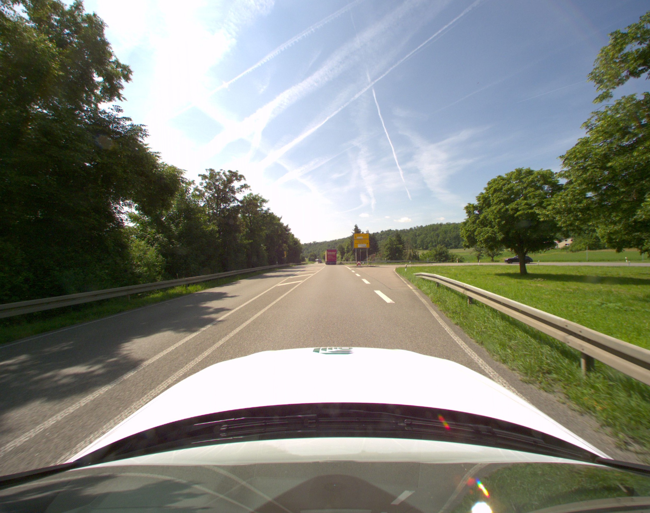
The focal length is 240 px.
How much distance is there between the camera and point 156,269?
1380 centimetres

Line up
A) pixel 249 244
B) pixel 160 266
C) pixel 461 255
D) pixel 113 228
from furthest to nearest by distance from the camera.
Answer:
pixel 461 255 → pixel 249 244 → pixel 160 266 → pixel 113 228

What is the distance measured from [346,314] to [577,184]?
12.4 m

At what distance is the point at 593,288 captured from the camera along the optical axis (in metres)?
14.8

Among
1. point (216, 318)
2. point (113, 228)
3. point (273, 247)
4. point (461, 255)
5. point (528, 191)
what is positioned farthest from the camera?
point (461, 255)

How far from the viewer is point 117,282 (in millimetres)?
11322

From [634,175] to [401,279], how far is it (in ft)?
36.5

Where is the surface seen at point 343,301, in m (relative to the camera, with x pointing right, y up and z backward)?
(0.46, -1.55, -8.25)

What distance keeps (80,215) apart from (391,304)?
1141cm

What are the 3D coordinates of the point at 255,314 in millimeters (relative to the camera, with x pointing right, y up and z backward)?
(-1982, -1580, -6497)

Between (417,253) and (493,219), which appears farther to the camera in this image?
(417,253)

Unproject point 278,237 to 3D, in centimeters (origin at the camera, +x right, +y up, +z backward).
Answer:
(-1082, 371, -5166)

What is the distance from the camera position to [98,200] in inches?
353

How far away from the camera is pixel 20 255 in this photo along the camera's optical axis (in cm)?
807

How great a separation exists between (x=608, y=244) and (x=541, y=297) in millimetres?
30084

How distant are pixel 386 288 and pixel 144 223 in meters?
17.8

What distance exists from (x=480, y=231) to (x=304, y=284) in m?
19.1

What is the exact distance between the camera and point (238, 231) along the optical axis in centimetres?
2768

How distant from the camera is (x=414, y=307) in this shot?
7.14m

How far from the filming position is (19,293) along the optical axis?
757 centimetres

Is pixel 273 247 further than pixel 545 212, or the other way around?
pixel 273 247

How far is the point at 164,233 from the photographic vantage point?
18662 millimetres

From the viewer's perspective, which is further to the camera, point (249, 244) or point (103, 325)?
point (249, 244)
